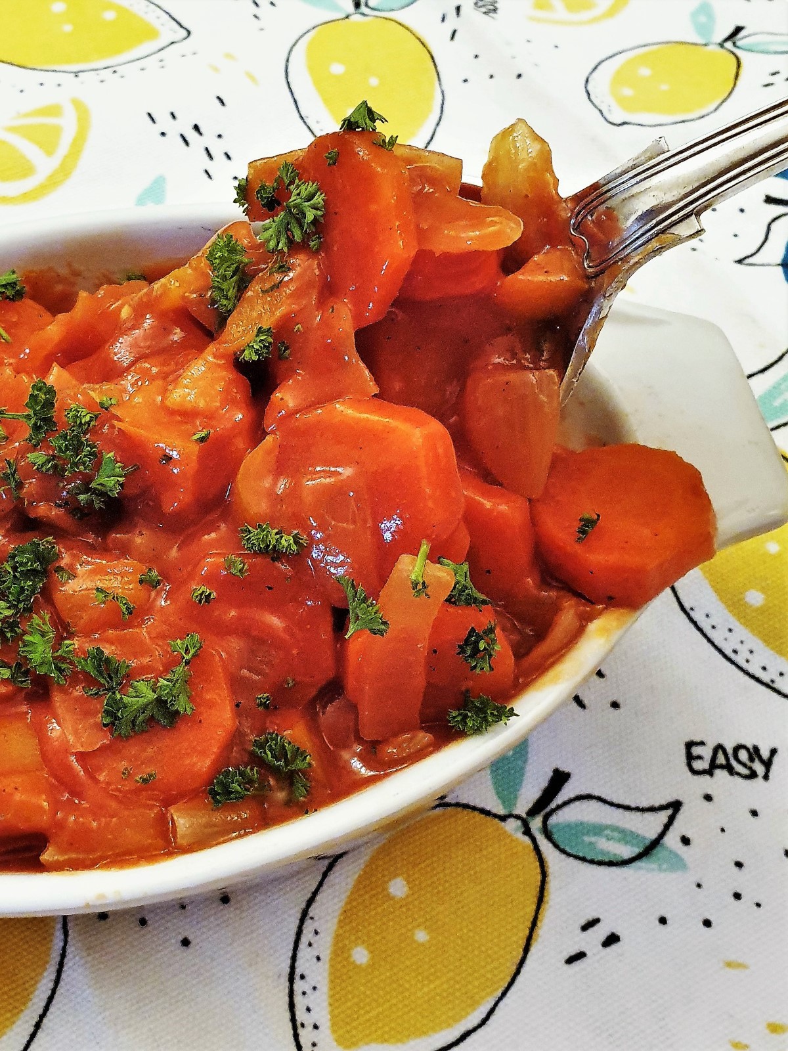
- Can u tell how long the chopped parsley leaf at (227, 273) is
- approximately 0.017 m
- how far away is the fresh parsley garnish at (141, 691) from the chopped parsley leaf at (227, 273)
- approximately 0.083 m
